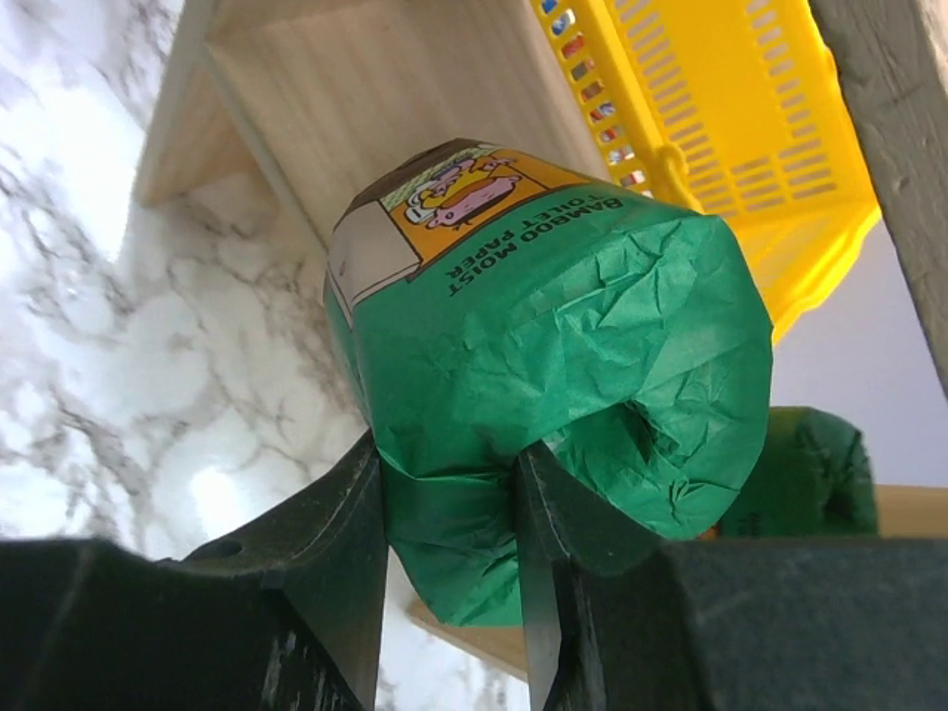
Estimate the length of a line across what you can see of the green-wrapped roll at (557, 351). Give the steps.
Actual size ≈ 8.6 cm
Endpoints: (374, 428), (746, 272)
Size in the image = √((746 - 374)² + (428 - 272)²) = 403 px
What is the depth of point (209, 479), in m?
0.41
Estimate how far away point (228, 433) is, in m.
0.42
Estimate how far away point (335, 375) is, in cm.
47.2
